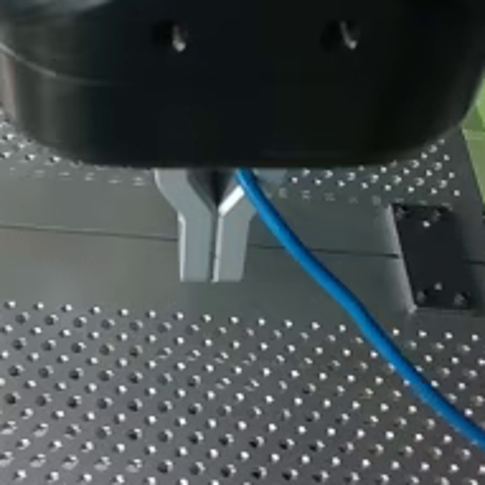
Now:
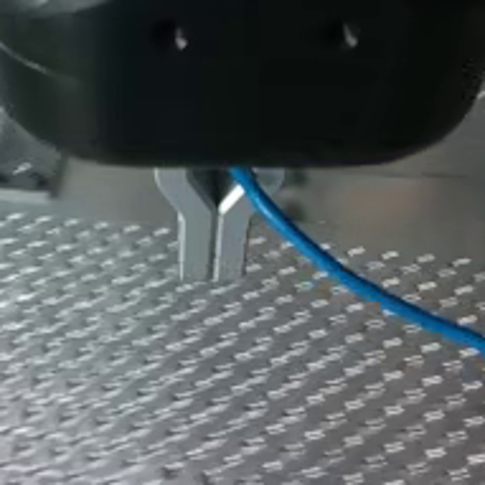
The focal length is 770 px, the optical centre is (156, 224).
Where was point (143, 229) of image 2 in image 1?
out of view
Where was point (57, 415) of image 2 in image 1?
out of view
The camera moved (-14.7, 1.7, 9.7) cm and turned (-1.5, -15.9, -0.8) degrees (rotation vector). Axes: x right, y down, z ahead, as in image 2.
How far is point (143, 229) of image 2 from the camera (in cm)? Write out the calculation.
In image 1: out of view, so can't triangulate
Depth by eye ≈ 49.3 cm
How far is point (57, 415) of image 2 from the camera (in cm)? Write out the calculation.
In image 1: out of view, so can't triangulate
Depth by eye ≈ 42.6 cm
